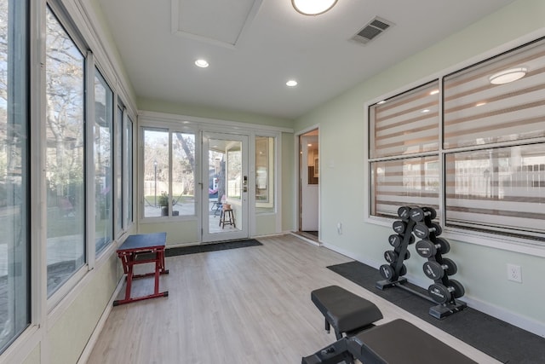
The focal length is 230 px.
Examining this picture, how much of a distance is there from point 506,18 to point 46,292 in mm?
3710

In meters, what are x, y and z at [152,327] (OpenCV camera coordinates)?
(-0.99, 1.20, 1.91)

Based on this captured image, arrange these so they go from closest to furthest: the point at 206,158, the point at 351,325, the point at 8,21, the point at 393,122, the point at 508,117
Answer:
the point at 8,21 < the point at 351,325 < the point at 508,117 < the point at 393,122 < the point at 206,158

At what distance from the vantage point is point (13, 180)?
3.21 ft

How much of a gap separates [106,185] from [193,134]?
7.42ft

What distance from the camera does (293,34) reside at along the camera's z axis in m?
2.29

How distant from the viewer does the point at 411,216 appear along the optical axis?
7.79ft

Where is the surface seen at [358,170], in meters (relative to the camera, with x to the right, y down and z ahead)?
(1.30, -0.17, 3.48)

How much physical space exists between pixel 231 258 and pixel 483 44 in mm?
3833

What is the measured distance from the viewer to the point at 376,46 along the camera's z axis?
2.52m

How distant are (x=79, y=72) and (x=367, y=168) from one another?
329cm

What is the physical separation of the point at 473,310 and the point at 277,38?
3203 mm

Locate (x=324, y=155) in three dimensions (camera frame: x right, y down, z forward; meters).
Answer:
(0.97, -0.49, 4.27)

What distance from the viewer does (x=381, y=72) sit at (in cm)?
310

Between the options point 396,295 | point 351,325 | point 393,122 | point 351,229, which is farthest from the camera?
point 351,229

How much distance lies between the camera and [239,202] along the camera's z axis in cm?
481

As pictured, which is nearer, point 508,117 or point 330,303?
point 330,303

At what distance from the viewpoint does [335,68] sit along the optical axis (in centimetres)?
301

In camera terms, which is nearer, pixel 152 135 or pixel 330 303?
pixel 330 303

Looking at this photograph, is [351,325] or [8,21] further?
[351,325]

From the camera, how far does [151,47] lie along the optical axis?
2.52 metres

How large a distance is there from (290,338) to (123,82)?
3280 millimetres

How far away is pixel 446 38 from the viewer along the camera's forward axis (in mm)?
2361
